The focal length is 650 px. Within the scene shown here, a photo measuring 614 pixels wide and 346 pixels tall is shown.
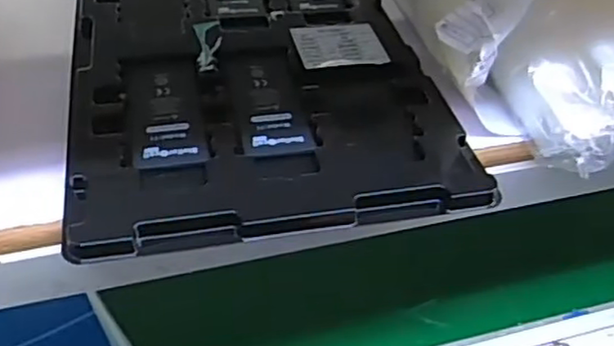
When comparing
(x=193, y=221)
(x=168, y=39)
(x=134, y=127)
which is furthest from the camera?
(x=168, y=39)

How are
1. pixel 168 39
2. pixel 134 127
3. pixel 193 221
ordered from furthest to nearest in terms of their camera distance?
pixel 168 39 > pixel 134 127 > pixel 193 221

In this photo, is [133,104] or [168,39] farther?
[168,39]

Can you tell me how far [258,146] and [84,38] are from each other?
0.161 m

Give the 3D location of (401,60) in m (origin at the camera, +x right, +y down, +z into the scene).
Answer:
(0.066, -0.079, 0.444)

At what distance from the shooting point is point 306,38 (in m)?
0.449

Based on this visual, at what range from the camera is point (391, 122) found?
1.300ft

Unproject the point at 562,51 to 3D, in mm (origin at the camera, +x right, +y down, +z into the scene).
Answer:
(155, -74, 387)

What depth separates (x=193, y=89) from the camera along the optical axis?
15.93 inches

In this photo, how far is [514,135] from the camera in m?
0.406

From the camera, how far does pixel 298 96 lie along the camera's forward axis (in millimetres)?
408

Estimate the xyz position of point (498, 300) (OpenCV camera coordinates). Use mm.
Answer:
(179, 118, 625)

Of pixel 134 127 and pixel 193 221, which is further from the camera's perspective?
pixel 134 127

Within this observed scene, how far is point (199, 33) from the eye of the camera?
0.444 metres

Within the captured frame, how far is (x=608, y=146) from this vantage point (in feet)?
1.203

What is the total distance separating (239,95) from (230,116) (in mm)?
21

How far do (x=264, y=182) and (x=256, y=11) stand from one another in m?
0.180

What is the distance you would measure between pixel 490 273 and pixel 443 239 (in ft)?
0.173

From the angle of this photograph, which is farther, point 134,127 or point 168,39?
point 168,39

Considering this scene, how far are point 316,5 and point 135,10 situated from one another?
137 mm

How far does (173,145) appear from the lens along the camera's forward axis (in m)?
0.369

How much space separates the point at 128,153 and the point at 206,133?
46 millimetres

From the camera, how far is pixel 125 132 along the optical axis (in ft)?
1.221
